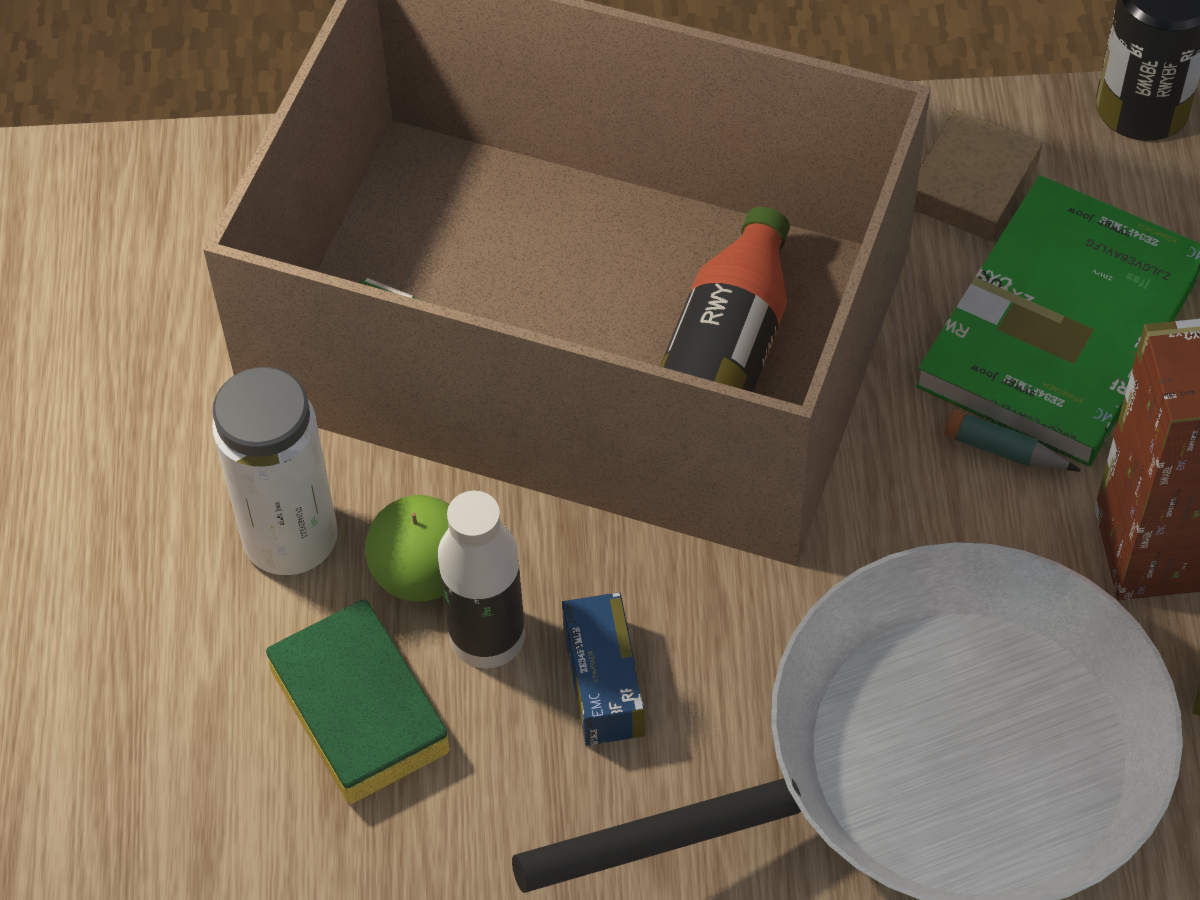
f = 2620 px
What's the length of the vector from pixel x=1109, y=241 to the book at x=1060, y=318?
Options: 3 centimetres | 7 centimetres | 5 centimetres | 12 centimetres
7 centimetres
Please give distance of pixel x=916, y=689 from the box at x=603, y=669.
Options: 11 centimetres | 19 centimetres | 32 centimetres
19 centimetres
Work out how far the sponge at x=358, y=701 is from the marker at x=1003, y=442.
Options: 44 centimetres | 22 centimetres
44 centimetres
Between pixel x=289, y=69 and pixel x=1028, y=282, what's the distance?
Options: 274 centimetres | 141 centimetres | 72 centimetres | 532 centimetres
141 centimetres
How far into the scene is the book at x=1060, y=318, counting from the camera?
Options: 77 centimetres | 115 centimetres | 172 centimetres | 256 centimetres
172 centimetres
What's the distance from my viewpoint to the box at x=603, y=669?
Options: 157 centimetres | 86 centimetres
157 centimetres
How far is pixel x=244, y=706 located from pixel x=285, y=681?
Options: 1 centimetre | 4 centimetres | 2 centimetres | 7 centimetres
4 centimetres
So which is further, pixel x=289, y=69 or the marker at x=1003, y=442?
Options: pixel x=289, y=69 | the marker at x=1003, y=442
pixel x=289, y=69
